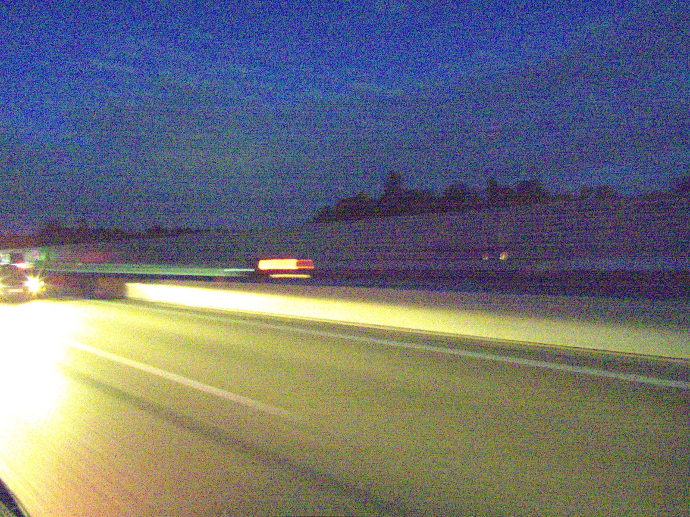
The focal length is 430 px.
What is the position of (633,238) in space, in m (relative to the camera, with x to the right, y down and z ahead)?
(14.70, -0.97, 22.85)

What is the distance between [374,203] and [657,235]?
1976 inches

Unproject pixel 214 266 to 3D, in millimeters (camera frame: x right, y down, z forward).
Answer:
(-14401, 870, 46466)

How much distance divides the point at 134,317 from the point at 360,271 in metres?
21.7

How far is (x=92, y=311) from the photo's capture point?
43.1ft

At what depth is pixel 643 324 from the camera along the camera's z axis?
647 cm

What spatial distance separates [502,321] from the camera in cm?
766

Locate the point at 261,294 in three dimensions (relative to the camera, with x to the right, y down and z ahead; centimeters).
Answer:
(-234, 96, 1183)

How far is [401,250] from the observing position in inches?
1241

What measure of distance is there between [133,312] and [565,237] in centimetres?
2242

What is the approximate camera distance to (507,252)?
26.8 meters

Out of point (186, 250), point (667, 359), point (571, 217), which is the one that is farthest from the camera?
point (186, 250)

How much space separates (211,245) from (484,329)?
141ft

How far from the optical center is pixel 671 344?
619 cm

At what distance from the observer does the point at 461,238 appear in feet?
93.9

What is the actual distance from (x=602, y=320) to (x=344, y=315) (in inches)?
197

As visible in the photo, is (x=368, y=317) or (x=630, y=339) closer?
(x=630, y=339)

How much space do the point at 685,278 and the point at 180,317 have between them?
2295 cm

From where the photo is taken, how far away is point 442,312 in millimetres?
8398

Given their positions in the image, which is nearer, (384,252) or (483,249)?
(483,249)

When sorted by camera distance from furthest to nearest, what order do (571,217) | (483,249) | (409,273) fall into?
1. (409,273)
2. (483,249)
3. (571,217)

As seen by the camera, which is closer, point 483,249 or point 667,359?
point 667,359

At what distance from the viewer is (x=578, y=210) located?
24.3 m
